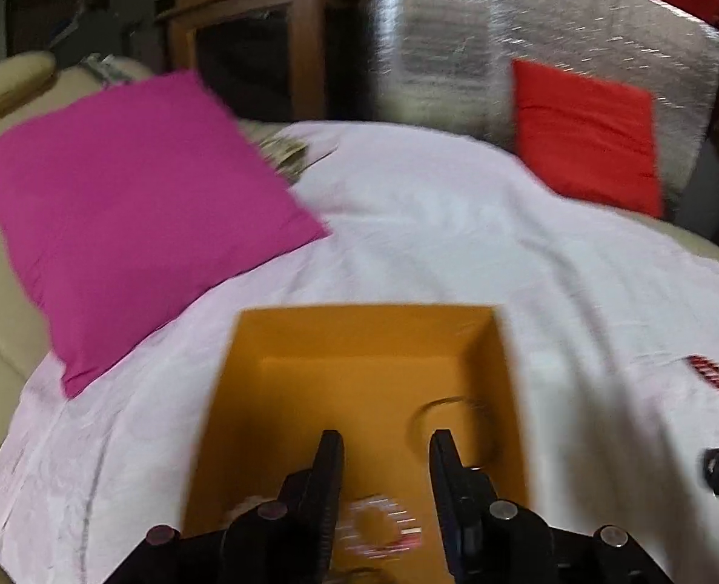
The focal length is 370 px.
Depth reading at the spot at pixel <63, 362>? Measure in cm.
=> Approximately 30.5 cm.
Give me the depth of the spot at pixel <563, 361>. Measure in cm.
=> Maybe 30.6 cm.
What depth does the camera see the spot at pixel <470, 363> at? Measure in cm.
=> 29.2 cm from the camera.
Estimate the distance that separates the spot at pixel <470, 363> and the spot at pixel <563, 361>. Measure in cm.
=> Roughly 10.0 cm.
Where along the depth axis is the spot at pixel <374, 202>, counting from the camera? Measure in cm.
=> Roughly 58.0 cm from the viewpoint.
Give the depth of the spot at pixel <225, 44> relative to the camera. Measure in cm.
=> Somewhere near 75.5 cm.
Who is nearer to the camera, the spot at pixel <500, 282> or the spot at pixel <178, 475>?
=> It looks like the spot at pixel <178, 475> is nearer.
Straight-line distance, the spot at pixel <178, 475> to the spot at pixel <500, 282>? Measure in cm.
=> Roughly 38.1 cm in a straight line.
